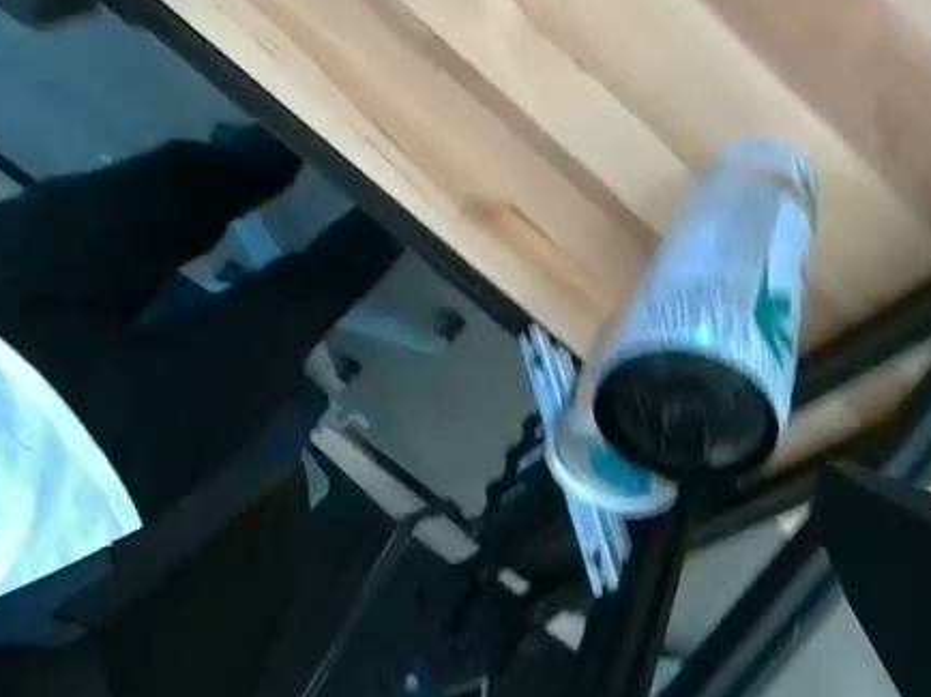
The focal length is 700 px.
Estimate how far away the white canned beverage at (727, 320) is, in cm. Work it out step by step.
True size ≈ 5.4 cm
Endpoints: (646, 271), (795, 361)
Size in the image = √((795 - 646)² + (361 - 271)²) = 174 px
Distance = focal length · true size / size in the image = 700 · 5.4 / 174 = 21.7 cm
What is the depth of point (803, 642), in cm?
25.0
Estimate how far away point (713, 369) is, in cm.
19.3
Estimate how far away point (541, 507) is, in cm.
52.6
